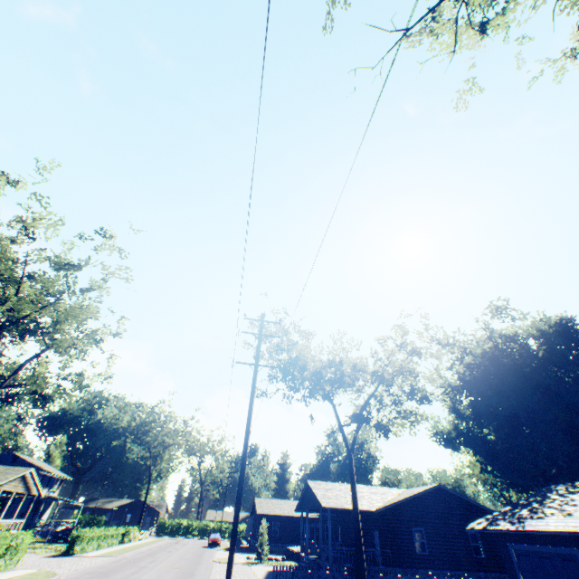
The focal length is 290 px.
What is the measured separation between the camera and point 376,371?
22516 mm

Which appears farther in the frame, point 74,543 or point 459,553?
point 74,543

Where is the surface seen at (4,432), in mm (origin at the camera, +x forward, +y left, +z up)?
(53562, 52809, -26530)

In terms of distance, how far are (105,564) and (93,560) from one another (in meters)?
2.75

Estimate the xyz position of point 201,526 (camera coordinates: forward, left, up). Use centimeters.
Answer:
(6762, 2060, -5547)

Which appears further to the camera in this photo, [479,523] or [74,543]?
[74,543]

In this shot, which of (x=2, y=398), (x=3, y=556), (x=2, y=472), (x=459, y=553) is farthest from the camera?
(x=2, y=398)

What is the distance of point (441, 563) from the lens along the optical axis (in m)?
22.7

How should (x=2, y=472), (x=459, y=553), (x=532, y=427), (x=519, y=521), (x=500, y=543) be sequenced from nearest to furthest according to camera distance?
(x=519, y=521), (x=500, y=543), (x=459, y=553), (x=2, y=472), (x=532, y=427)

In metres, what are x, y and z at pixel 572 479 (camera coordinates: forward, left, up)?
(30.48, -29.77, -20.05)

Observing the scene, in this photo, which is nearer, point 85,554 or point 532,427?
point 85,554

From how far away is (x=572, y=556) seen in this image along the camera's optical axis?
36.7 feet

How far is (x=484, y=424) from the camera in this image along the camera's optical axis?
35250 millimetres

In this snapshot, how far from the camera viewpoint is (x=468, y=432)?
118 ft

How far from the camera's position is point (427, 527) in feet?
78.7

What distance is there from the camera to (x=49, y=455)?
73.4m

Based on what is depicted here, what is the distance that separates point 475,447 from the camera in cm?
3275

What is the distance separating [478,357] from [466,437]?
996 centimetres

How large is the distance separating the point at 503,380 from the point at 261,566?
33.7 meters

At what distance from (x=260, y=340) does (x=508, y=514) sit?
590 inches

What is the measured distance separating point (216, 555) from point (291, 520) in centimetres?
1523

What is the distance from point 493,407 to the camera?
3528 cm

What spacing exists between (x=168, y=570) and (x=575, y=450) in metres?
41.1
